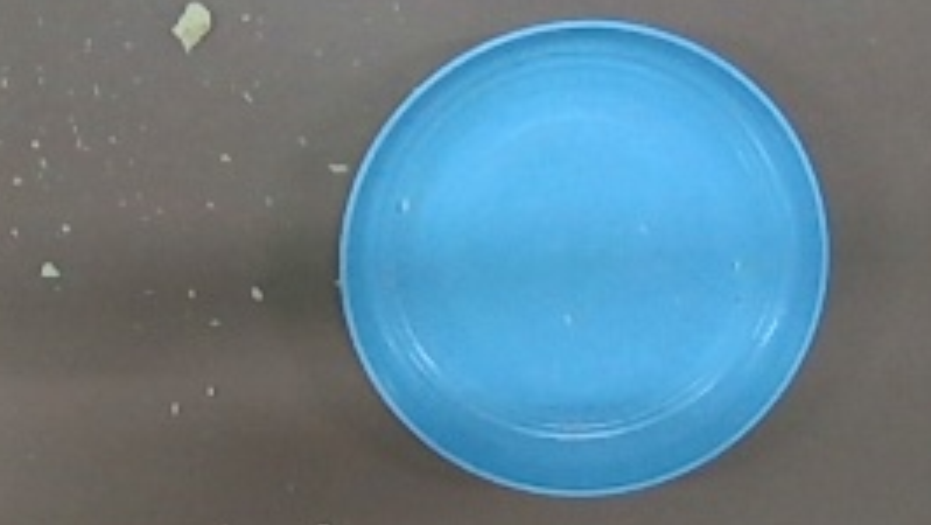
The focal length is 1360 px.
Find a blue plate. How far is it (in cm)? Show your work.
Position in the image: (586, 211)
Endpoints: (341, 259), (827, 259)
Size in pixels = 827 - 341 = 486 px
Actual size ≈ 20.0 cm
Depth = focal length * actual size / size in pixels = 1360 * 20.0 / 486 = 56.0 cm
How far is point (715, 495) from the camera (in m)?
0.59
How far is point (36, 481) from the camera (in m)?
0.60
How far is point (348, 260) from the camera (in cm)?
56.0
